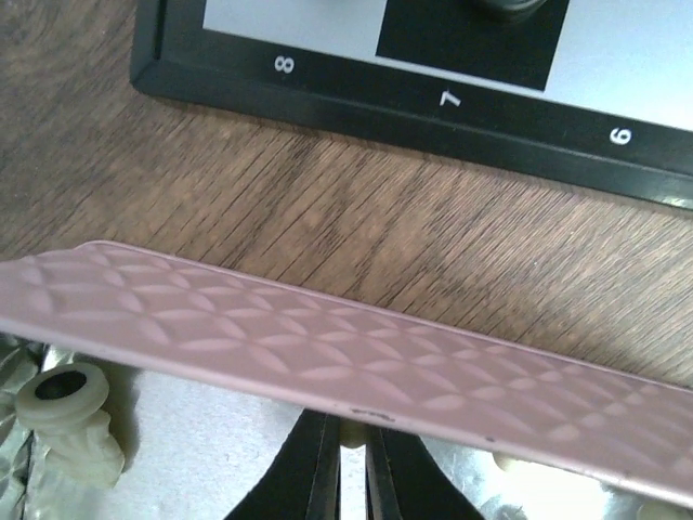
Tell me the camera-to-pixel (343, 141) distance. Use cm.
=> About 9.7 cm.
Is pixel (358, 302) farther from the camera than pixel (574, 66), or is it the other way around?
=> Pixel (358, 302).
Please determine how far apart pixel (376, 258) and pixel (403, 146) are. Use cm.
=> About 2.9 cm.
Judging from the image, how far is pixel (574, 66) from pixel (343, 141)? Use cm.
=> About 4.8 cm.
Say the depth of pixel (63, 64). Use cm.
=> About 9.8 cm.
